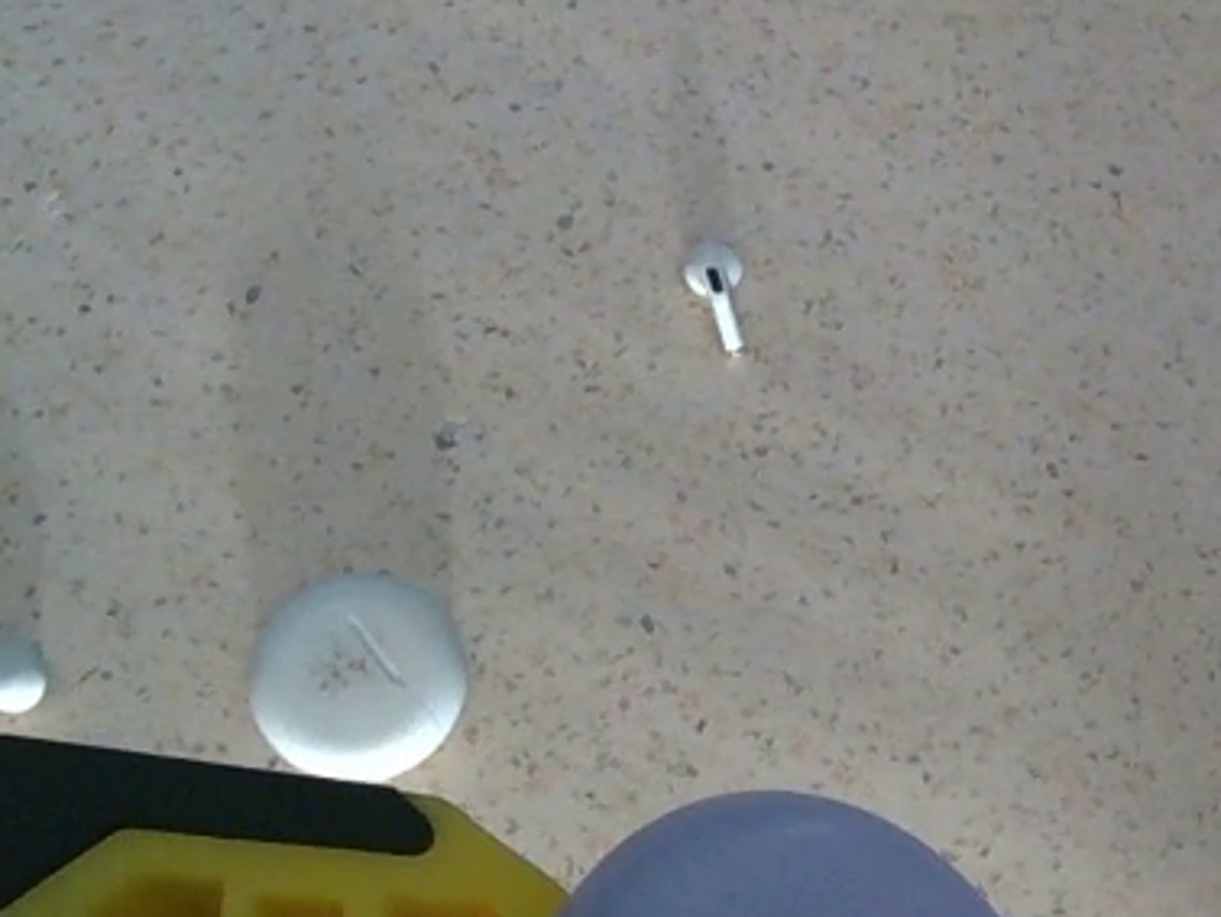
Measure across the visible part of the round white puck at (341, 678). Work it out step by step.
Real size ≈ 4.8 cm
Edges: (251, 678), (467, 678)
Size in the image = 467 − 251 = 216 px
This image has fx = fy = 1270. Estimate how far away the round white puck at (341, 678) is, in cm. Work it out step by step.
Depth = focal length × real size ÷ size in the image = 1270 × 4.8 ÷ 216 = 28.2 cm
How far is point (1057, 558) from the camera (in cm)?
35.5
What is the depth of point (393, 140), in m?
0.35
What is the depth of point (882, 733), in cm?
33.1
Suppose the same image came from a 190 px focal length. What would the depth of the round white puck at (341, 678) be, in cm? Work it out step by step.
Depth = focal length × real size ÷ size in the image = 190 × 4.8 ÷ 216 = 4.2 cm
